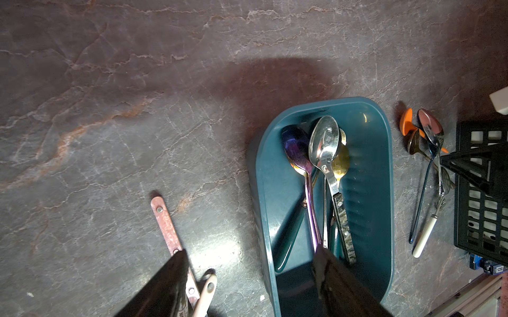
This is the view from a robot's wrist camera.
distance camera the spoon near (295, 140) 8.6 inches
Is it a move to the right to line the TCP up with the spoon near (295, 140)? yes
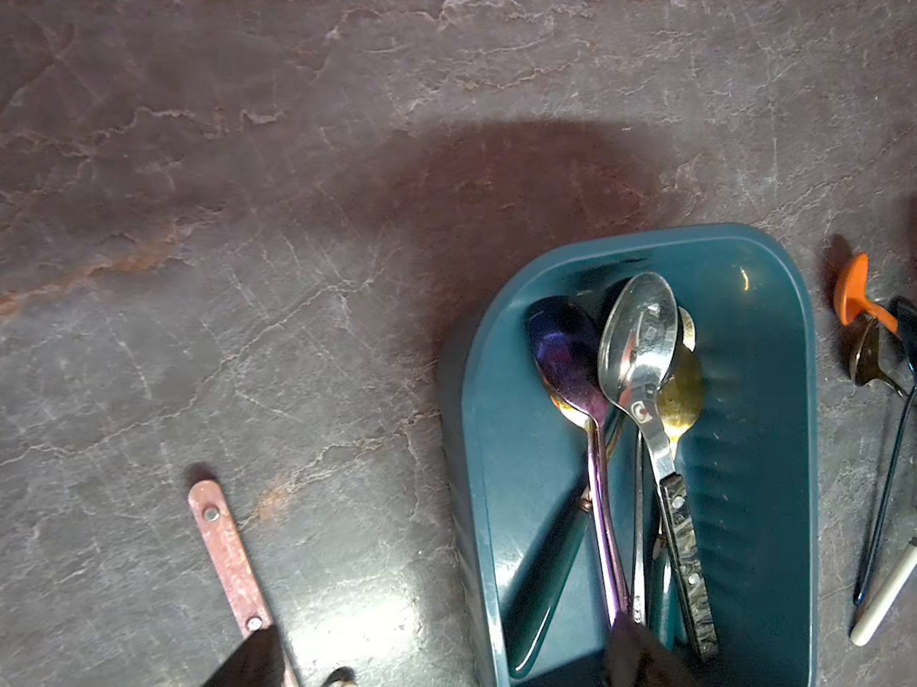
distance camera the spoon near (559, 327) 8.6 inches
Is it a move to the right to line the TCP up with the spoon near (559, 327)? yes
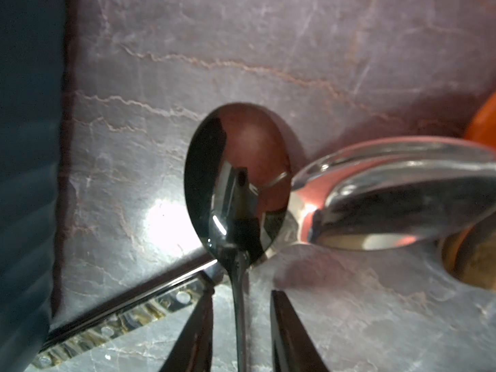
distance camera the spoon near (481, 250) 3.2 inches
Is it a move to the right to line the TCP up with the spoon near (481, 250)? yes
